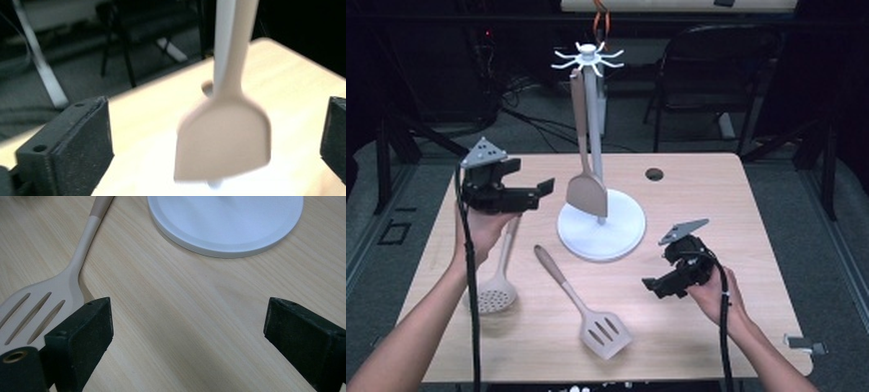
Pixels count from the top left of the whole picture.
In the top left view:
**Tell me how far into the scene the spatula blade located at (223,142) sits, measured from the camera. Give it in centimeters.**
23.8 cm.

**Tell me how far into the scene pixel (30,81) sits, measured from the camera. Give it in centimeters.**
165.9 cm.

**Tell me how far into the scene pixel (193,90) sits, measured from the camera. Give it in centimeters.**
53.3 cm.

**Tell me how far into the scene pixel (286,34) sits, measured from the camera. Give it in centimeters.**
149.5 cm.

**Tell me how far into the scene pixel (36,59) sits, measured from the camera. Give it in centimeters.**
165.6 cm.

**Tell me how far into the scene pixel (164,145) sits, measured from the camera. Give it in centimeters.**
41.4 cm.

